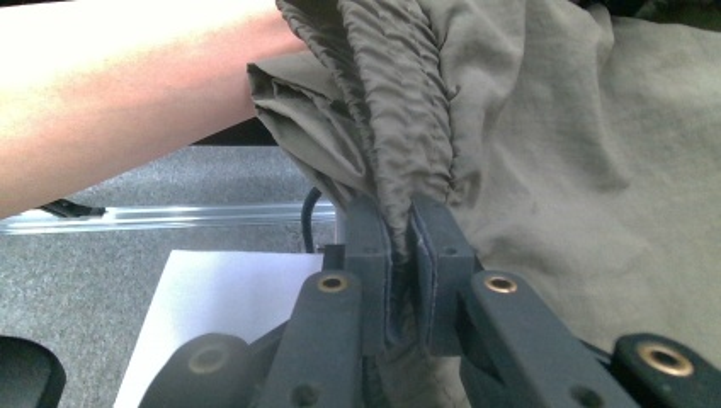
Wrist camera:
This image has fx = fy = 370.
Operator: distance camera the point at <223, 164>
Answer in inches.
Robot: 53.0in.
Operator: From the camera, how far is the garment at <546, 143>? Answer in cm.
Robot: 18.1cm.
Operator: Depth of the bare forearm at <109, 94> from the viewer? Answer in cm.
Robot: 15.5cm.
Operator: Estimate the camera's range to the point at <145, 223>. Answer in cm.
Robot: 113.5cm.
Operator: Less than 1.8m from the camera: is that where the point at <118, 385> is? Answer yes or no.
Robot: Yes.
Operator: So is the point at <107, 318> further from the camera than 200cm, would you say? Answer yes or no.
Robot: No.
